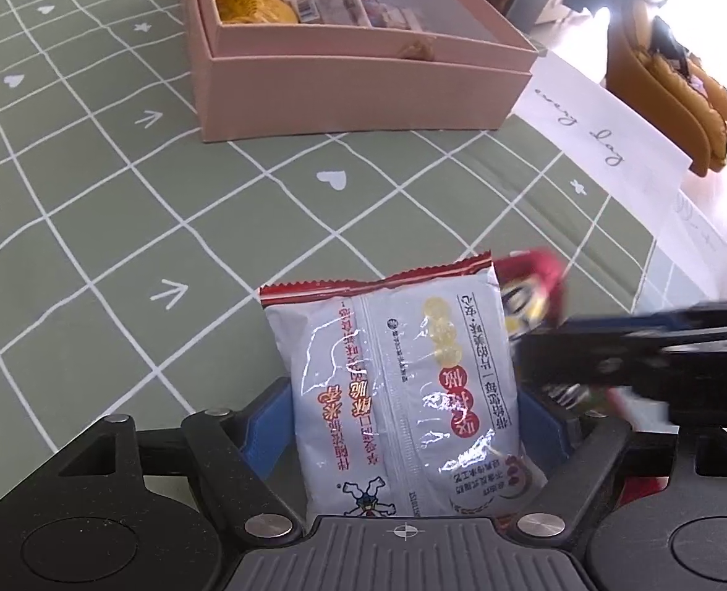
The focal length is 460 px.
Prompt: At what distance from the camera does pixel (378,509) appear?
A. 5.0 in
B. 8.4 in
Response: A. 5.0 in

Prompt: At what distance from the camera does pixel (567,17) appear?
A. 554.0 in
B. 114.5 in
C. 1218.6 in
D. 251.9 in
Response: B. 114.5 in

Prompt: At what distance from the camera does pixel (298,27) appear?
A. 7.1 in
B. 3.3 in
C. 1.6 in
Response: A. 7.1 in

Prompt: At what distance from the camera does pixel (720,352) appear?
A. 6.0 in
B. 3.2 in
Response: B. 3.2 in

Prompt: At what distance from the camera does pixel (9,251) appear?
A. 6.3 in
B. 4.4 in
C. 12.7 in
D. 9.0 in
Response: A. 6.3 in

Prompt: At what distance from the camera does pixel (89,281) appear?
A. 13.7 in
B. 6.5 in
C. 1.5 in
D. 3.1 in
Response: B. 6.5 in

